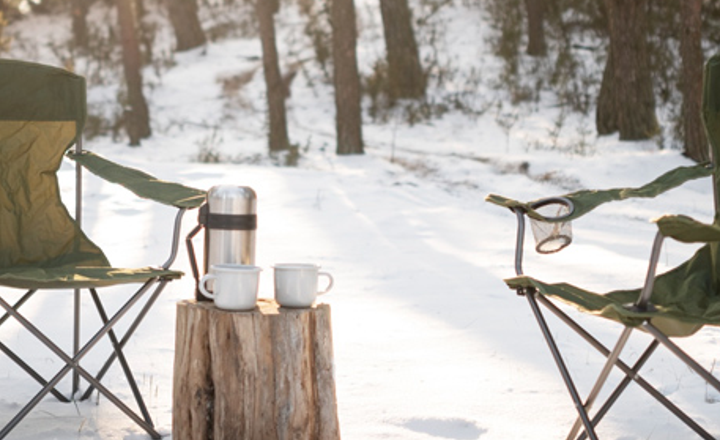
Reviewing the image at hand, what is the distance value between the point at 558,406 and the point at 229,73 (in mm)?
14348

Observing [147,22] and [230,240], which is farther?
[147,22]

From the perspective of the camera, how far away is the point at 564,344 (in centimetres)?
343

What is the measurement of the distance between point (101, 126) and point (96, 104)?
1.46 metres

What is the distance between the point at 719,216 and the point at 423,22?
46.8ft

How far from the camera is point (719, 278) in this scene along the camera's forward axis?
2.51 m

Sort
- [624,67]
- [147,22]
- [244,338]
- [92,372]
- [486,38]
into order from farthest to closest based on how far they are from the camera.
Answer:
[147,22] > [486,38] > [624,67] > [92,372] > [244,338]

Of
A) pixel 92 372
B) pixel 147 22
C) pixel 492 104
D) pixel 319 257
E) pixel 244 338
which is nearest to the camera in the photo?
pixel 244 338

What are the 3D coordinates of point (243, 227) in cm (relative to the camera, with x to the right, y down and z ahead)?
(-27, 2, 222)

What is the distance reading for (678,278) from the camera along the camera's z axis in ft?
8.35

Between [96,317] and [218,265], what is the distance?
77.8 inches

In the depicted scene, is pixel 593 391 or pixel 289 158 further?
pixel 289 158

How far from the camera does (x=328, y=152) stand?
10.4 m

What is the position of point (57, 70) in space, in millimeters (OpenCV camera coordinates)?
(-922, -456, 2967)

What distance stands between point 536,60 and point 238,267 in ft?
42.2

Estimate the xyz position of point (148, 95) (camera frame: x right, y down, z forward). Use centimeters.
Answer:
(-333, -196, 1534)

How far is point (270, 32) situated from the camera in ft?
35.5

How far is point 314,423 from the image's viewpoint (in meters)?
2.05

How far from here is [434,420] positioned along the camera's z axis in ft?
8.58

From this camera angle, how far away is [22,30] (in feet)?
71.3

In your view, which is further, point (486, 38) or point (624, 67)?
point (486, 38)

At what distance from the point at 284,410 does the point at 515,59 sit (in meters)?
12.9

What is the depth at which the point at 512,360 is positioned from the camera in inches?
126
